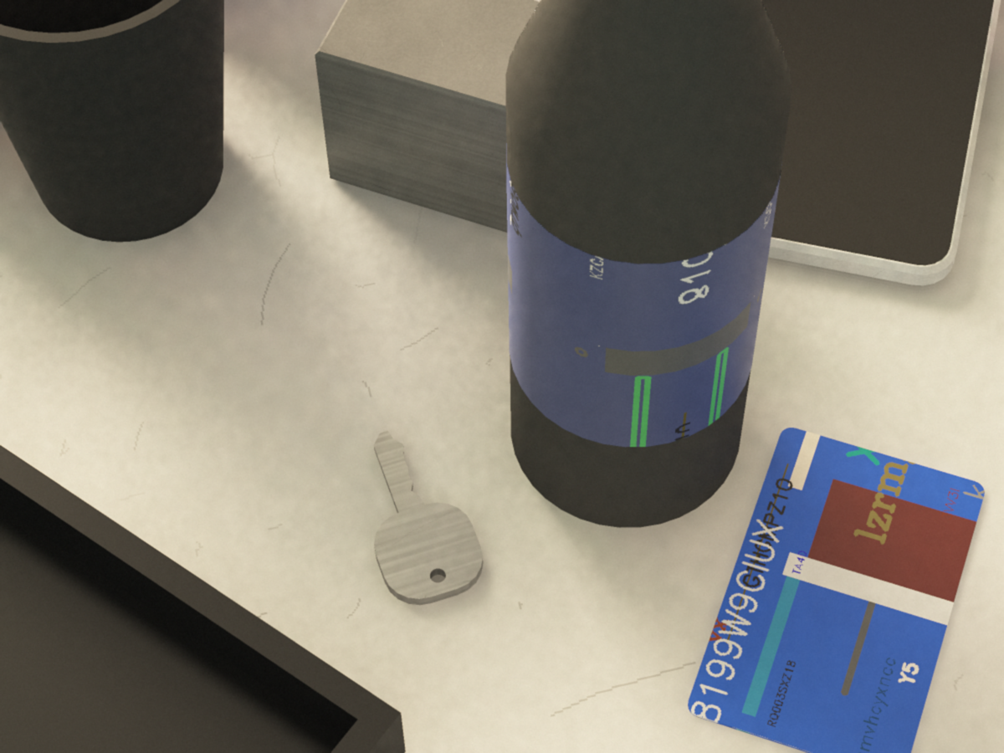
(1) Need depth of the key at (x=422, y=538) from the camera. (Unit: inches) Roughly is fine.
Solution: 22 inches.
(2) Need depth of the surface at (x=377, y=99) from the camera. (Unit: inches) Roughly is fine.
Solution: 24 inches.
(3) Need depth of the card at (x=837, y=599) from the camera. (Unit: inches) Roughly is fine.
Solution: 22 inches.
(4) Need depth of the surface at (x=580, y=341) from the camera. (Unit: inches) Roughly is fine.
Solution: 20 inches.
